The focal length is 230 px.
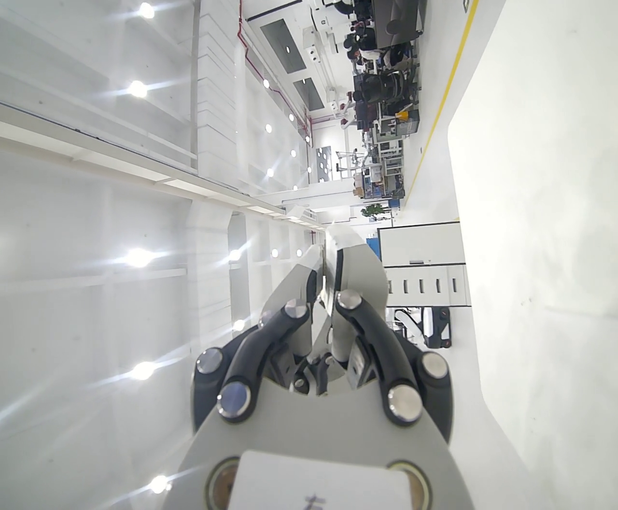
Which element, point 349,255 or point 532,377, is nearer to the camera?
point 349,255

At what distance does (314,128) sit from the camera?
675.6cm

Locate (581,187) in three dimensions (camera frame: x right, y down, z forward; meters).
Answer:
(0.219, -0.050, 0.186)

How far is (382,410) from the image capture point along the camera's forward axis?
60 millimetres

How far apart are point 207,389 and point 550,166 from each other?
1.070 feet

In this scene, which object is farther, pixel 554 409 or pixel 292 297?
pixel 554 409

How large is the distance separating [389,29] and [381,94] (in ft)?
3.593

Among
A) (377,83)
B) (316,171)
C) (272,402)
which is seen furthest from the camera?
(316,171)

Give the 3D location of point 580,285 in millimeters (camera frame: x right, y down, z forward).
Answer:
(230, 35, 197)

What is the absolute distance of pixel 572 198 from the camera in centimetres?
19.7

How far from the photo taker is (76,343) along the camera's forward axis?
2181 millimetres

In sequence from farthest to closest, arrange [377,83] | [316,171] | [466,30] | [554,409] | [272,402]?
[316,171] → [377,83] → [466,30] → [554,409] → [272,402]

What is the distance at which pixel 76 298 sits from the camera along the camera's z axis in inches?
87.22

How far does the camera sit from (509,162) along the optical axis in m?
0.293

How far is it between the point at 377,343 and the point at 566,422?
0.312 meters

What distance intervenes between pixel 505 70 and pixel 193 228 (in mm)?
4019

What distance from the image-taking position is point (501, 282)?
35.9 centimetres

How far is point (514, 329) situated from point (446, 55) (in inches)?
131.17

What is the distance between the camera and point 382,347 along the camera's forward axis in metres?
0.078

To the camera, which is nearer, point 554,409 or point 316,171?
point 554,409

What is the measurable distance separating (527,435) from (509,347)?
0.397 feet

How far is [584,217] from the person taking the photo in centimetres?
18.6

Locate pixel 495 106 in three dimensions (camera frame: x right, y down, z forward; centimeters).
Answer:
(23.5, -18.9, 30.6)
